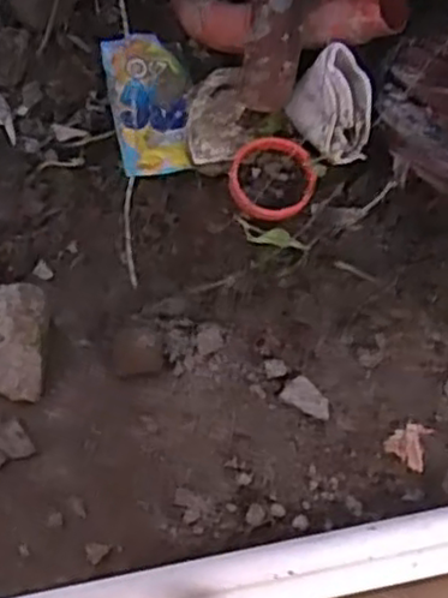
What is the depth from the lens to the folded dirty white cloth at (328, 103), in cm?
72.0
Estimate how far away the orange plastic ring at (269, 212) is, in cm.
72.9
